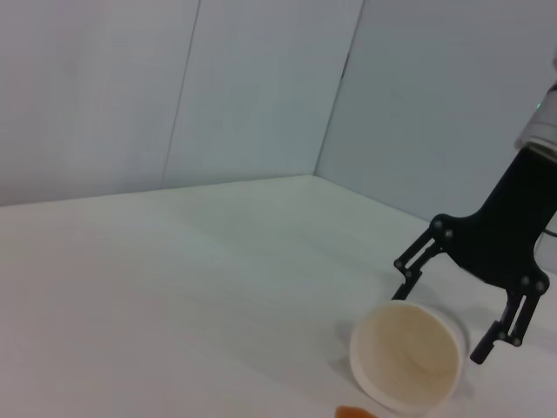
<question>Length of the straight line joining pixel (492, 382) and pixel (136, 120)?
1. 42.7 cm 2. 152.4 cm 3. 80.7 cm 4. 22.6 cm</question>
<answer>1</answer>
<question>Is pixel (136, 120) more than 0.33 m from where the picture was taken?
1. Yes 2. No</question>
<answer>1</answer>
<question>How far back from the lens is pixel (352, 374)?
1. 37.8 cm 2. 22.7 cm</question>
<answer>1</answer>
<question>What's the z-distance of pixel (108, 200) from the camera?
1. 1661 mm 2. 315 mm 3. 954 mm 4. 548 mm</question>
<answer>4</answer>
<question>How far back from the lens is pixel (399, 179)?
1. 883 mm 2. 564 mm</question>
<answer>1</answer>
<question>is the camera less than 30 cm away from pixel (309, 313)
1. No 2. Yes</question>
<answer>1</answer>
